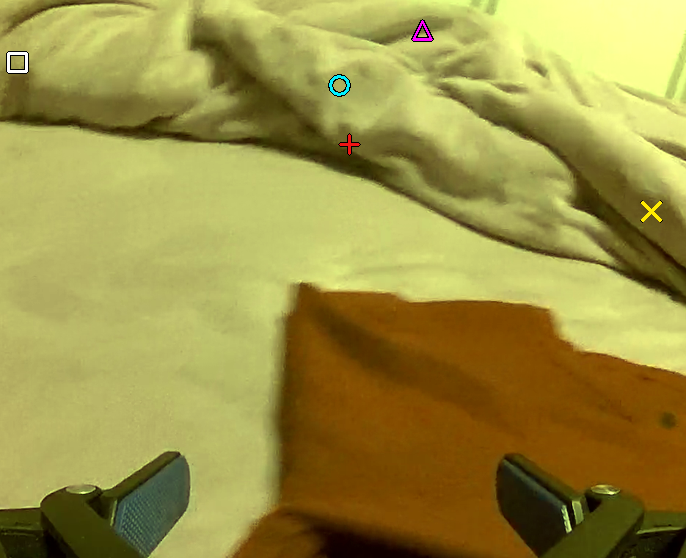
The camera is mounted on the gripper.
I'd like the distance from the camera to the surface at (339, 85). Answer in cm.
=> 56.8 centimetres
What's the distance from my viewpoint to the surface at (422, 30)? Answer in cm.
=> 81.1 centimetres
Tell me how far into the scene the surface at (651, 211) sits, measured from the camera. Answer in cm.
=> 48.1 centimetres
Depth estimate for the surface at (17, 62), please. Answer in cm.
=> 50.6 centimetres
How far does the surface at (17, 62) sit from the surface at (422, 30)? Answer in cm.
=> 59.4 centimetres
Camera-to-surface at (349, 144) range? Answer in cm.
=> 57.2 centimetres
